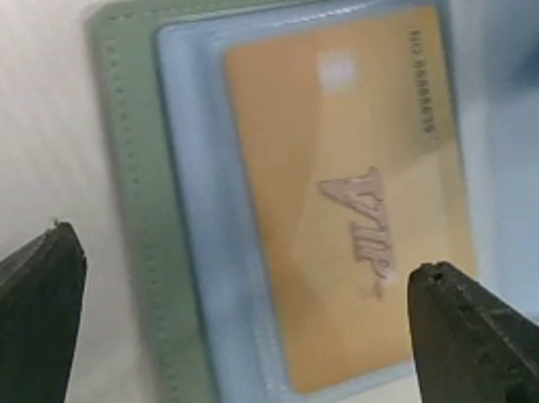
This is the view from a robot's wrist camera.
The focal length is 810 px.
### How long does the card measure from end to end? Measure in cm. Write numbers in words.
eight centimetres

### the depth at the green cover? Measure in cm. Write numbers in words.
eighteen centimetres

